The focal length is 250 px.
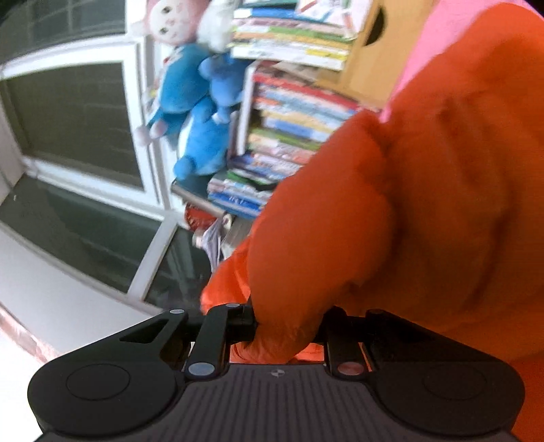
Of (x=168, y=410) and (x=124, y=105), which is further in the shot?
(x=124, y=105)

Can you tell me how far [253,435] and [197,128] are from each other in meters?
0.543

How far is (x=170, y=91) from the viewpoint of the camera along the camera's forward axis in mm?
408

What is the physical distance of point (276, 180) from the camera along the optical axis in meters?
0.547

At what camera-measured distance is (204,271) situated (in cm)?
94.6

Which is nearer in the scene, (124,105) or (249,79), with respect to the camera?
(249,79)

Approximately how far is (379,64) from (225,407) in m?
0.399

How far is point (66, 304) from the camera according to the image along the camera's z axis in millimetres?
656

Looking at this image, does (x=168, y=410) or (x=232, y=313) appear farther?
(x=232, y=313)

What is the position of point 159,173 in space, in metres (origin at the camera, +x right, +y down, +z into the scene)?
(-0.425, -0.217, 0.826)

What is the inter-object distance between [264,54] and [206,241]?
0.459m

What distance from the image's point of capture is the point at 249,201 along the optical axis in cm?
58.2

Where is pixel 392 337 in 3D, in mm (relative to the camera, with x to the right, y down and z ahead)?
(35, 32, 69)

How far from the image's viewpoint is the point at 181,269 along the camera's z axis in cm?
93.1

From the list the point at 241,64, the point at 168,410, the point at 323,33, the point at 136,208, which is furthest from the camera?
the point at 136,208

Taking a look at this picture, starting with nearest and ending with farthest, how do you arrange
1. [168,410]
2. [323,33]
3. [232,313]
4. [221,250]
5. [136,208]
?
[168,410], [232,313], [323,33], [221,250], [136,208]

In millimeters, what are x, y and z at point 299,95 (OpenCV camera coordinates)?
(37, -240, 397)

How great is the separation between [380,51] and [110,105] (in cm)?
91.8

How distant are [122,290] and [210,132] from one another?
0.703m

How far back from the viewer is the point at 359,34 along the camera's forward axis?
0.260m

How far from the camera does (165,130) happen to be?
1.551 feet

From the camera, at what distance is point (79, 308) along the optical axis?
67.0cm

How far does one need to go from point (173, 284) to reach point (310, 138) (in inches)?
28.40
